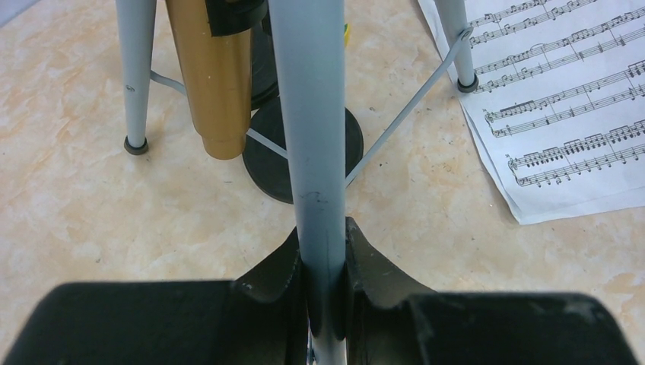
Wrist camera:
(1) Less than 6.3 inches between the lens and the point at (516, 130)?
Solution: nope
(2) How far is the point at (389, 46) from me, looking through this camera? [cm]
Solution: around 35.6 centimeters
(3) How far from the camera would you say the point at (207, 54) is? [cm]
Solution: around 14.6 centimeters
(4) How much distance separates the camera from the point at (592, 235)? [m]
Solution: around 0.281 meters
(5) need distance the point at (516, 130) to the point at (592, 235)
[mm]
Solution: around 112 millimeters
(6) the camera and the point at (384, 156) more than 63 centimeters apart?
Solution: nope
